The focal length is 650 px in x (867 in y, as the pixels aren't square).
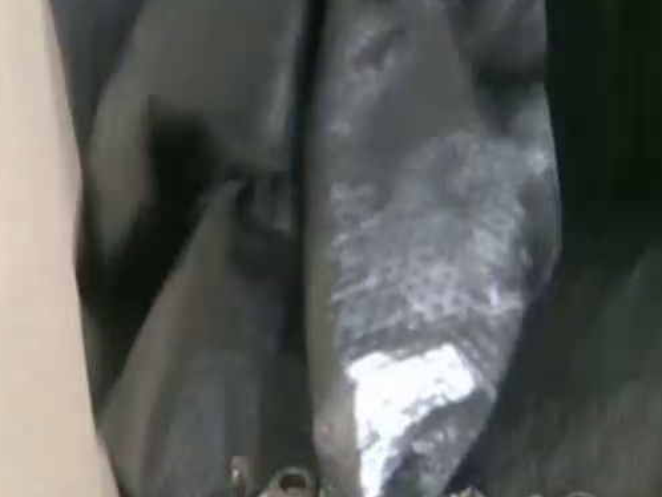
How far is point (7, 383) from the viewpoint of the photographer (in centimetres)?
25.4

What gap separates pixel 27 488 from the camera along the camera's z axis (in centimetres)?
26.8

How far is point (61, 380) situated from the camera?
0.861ft

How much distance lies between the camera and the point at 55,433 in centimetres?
26.7

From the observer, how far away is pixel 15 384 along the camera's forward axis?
0.255m

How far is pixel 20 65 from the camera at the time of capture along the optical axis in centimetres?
22.6

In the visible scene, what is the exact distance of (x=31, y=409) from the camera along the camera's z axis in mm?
260

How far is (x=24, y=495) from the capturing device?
268mm

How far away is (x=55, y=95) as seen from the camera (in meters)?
0.233
